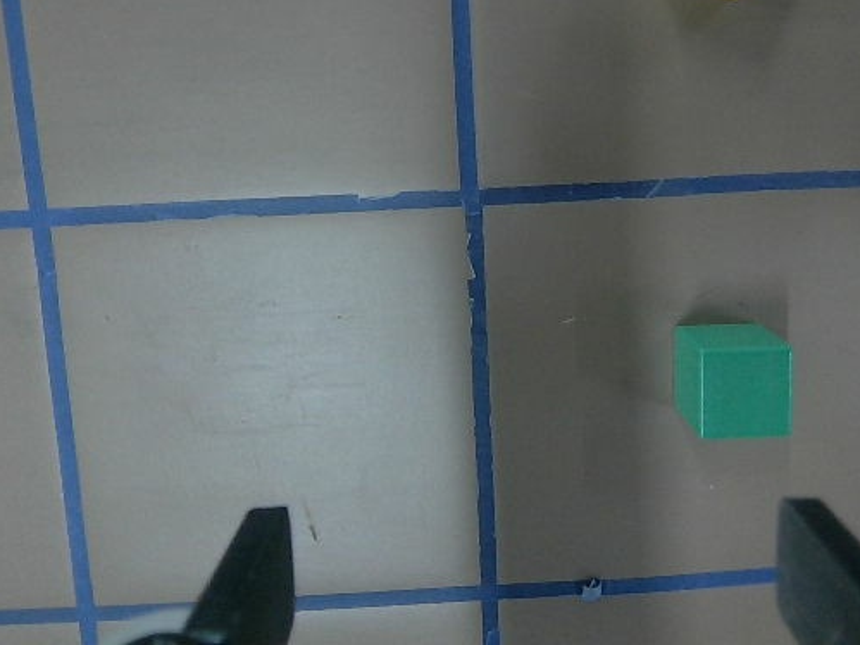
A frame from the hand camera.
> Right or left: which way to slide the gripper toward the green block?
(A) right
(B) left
(A) right
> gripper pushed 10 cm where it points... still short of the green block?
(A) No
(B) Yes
(B) Yes
